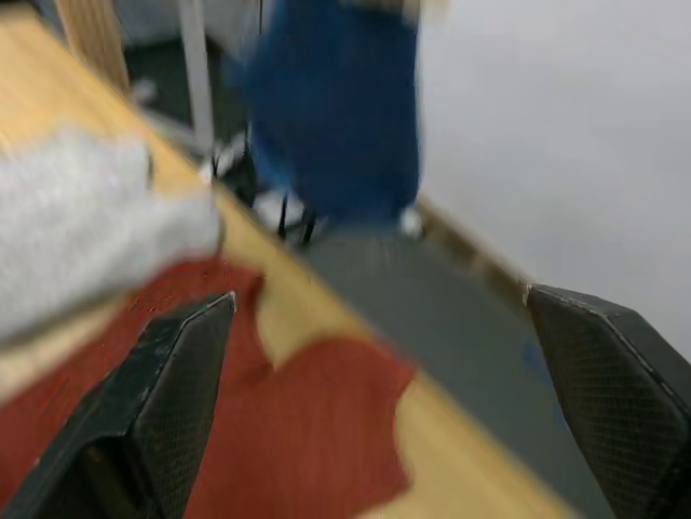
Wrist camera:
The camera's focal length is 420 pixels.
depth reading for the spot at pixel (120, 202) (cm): 28.9
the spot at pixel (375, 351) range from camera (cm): 25.1
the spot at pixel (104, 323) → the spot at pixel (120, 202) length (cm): 9.2
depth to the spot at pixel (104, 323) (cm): 24.0
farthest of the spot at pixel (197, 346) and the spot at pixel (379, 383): spot at pixel (379, 383)
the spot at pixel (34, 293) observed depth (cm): 23.5
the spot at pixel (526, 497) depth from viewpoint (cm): 21.9
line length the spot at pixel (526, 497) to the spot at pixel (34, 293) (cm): 29.2
